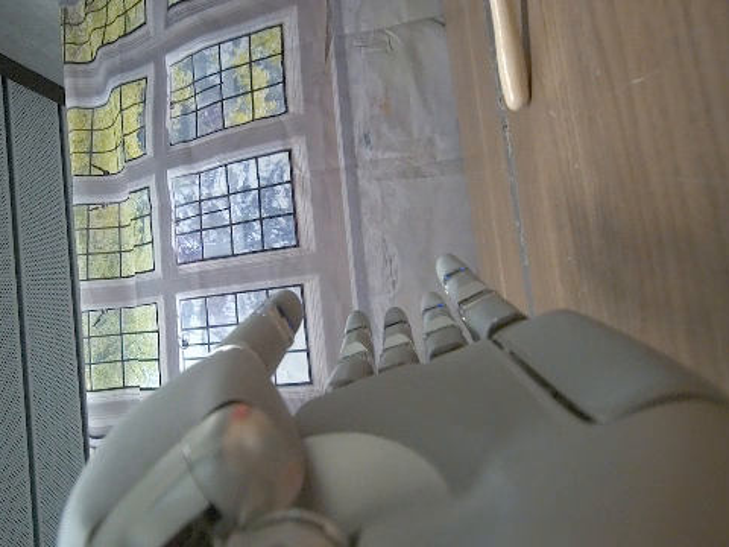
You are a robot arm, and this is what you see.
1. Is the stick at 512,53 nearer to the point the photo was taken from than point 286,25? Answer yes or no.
yes
